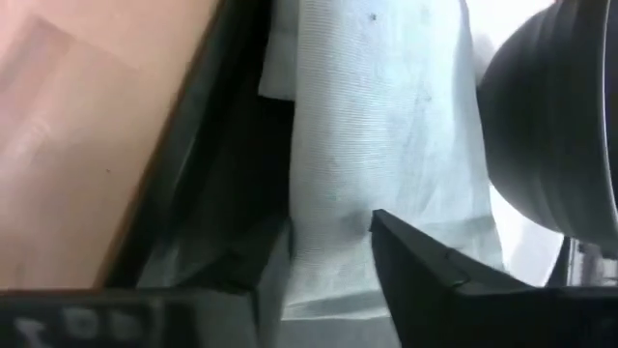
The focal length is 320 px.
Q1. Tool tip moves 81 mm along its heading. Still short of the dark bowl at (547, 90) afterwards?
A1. no

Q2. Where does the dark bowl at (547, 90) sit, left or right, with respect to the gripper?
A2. right

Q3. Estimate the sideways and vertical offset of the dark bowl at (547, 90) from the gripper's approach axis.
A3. right 99 mm, up 42 mm

